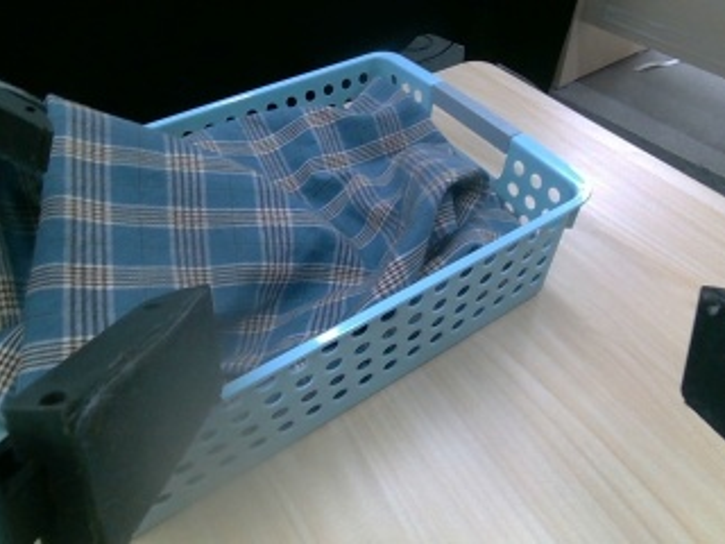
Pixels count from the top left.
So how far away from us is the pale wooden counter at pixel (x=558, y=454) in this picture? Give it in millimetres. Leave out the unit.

241

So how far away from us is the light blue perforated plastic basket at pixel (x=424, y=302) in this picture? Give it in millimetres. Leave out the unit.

232

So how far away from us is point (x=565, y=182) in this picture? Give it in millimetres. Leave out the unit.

256

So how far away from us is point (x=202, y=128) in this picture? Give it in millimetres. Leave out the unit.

335

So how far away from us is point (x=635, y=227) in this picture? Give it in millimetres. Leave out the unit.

341

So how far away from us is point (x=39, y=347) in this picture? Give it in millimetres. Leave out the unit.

198

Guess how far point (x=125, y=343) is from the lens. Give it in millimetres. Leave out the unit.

65

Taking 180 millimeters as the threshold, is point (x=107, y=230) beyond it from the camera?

Yes

